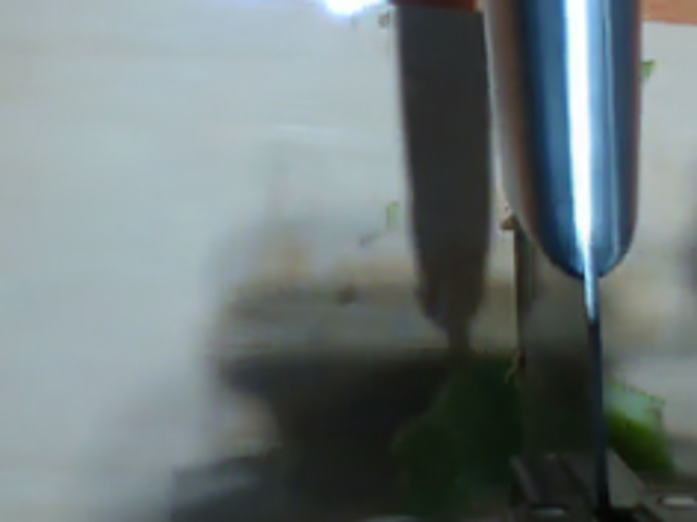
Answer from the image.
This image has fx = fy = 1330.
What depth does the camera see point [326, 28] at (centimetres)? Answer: 33 centimetres
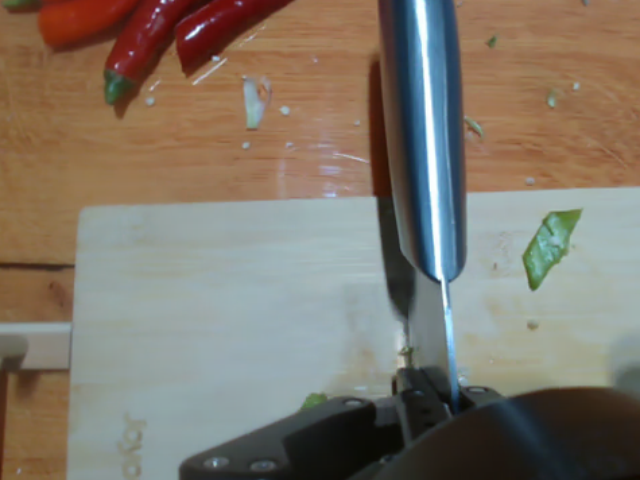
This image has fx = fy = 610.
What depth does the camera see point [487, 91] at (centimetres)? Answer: 28 centimetres
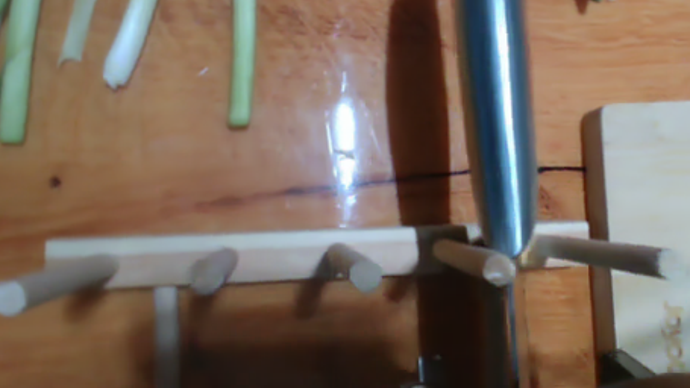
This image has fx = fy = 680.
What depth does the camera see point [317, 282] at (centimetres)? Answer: 29 centimetres
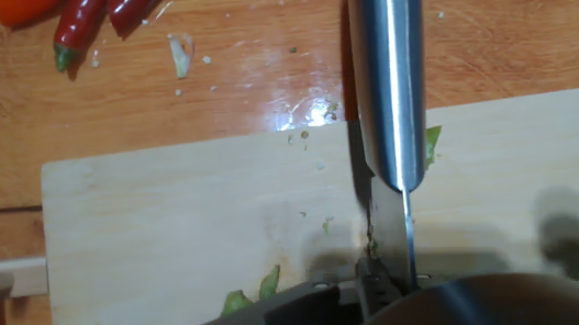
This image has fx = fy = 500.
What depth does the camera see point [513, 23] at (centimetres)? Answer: 27 centimetres
